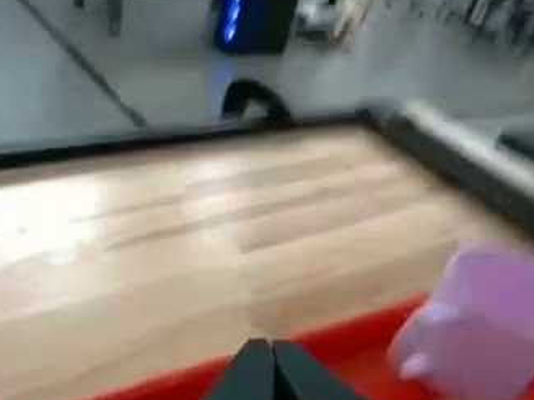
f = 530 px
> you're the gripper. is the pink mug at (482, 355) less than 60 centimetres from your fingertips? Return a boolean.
true
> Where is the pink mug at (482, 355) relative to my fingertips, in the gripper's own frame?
14.4 centimetres to the right, 9.9 centimetres down, 18.7 centimetres forward
